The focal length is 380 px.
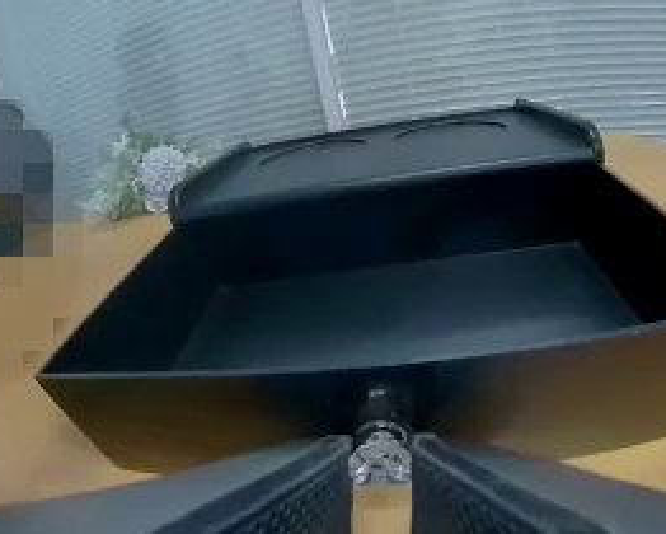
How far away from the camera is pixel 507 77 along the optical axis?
2.129 feet

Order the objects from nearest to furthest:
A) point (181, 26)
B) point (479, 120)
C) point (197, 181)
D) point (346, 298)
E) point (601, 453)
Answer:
point (601, 453)
point (346, 298)
point (197, 181)
point (479, 120)
point (181, 26)

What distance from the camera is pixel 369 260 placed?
0.205 metres

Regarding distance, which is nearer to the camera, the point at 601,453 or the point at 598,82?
the point at 601,453

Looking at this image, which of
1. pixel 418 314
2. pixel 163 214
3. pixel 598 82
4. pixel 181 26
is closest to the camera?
pixel 418 314

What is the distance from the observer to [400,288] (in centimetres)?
19.1

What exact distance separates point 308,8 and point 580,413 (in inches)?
31.40

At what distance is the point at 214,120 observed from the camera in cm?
83.5

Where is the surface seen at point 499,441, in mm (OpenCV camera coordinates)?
(51, 56, 109)

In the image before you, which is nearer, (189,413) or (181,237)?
(189,413)

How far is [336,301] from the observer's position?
0.195 meters

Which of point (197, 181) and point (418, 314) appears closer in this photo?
point (418, 314)

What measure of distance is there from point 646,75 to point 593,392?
82.7 centimetres

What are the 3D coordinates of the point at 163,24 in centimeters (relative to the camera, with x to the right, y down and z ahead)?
(-38.7, -53.3, 74.5)

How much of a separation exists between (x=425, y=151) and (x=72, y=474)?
23.2 cm

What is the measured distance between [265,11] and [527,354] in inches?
32.62

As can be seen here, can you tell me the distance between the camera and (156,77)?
31.95 inches

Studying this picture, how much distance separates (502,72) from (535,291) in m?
0.660

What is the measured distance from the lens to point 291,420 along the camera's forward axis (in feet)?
0.386

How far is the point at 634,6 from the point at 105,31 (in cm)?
114.9

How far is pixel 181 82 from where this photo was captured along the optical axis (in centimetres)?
80.5

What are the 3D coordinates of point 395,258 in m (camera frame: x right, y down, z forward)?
(0.033, -0.005, 0.202)

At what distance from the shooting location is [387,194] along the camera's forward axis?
0.180m
